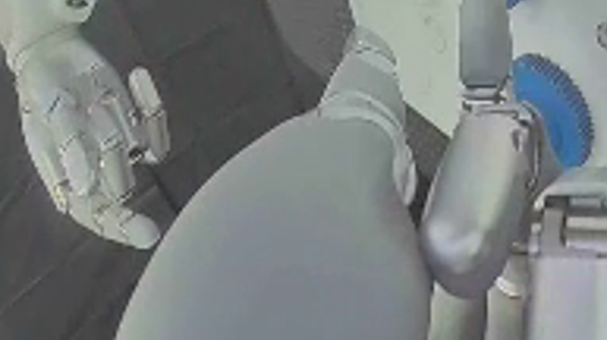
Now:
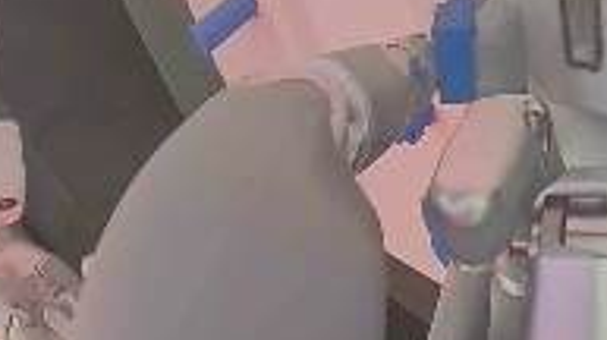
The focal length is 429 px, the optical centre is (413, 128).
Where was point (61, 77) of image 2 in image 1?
out of view
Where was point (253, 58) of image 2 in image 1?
out of view
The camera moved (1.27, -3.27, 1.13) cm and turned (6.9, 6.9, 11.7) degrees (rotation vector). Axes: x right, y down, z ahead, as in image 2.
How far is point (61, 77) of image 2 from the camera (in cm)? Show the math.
In image 1: out of view, so can't triangulate
Estimated depth ≈ 83.4 cm
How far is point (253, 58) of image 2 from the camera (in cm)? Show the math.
In image 1: out of view, so can't triangulate
Estimated depth ≈ 26.3 cm
